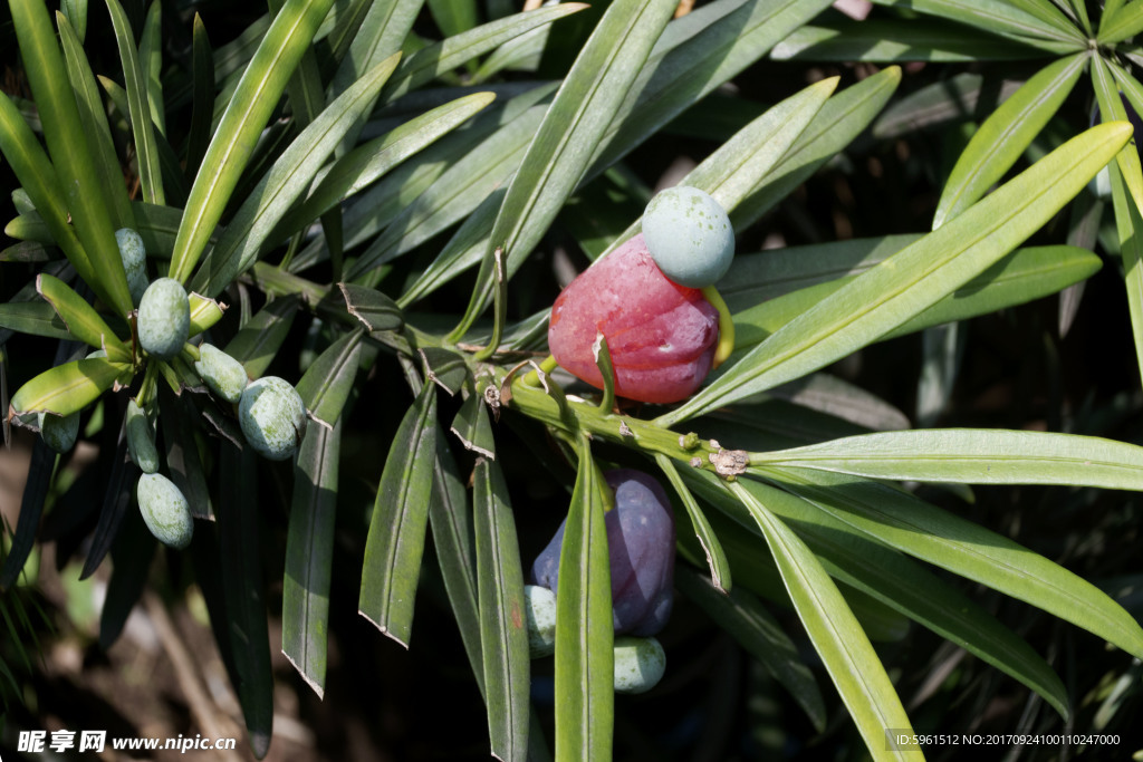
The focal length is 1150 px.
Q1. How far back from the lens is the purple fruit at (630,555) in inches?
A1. Close to 5.1 inches.

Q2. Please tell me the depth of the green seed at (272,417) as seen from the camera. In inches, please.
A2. 4.4 inches, roughly.

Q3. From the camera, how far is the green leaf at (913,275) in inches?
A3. Approximately 4.7 inches.

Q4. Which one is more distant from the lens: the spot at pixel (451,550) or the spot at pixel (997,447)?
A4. The more distant is the spot at pixel (451,550).

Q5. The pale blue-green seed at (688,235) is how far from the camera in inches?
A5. It's 4.5 inches away.

